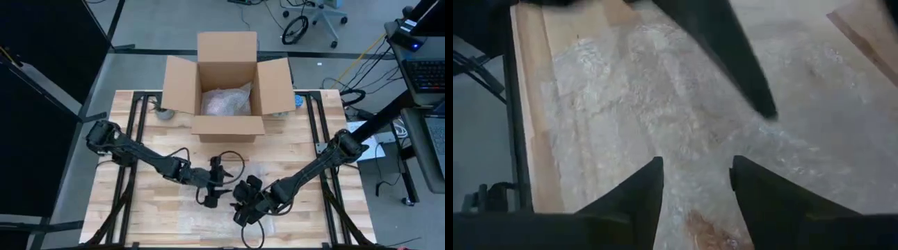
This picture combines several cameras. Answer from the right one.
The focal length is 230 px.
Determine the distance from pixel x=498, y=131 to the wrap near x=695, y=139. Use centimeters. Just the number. 24.9
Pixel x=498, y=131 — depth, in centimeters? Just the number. 27.8
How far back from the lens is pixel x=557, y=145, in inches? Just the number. 9.9
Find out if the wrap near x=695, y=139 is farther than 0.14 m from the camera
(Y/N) Y
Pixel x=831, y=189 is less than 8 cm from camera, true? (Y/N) N
